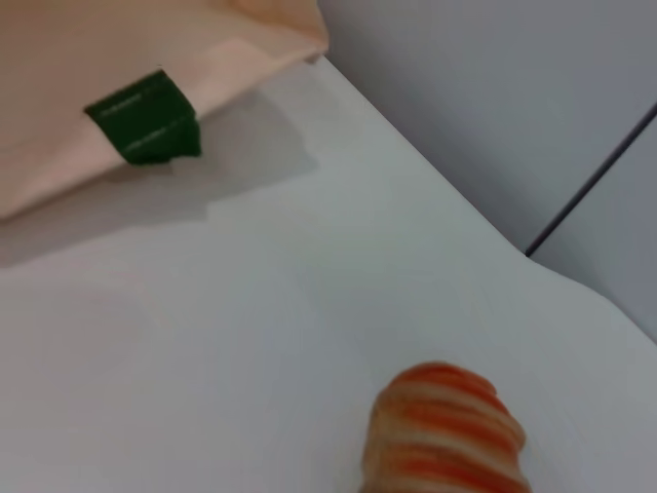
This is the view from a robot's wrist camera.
> How many inches is the bread from the camera along each axis? The axes are x right, y down, z forward; give signed x, y, z.
(1.5, 2.5, 8.4)
> Estimate where the green handle stub is relative to the camera in 3D, returning x, y, z in inches with axes x right, y down, z forward.
(-3.3, -2.2, 10.8)
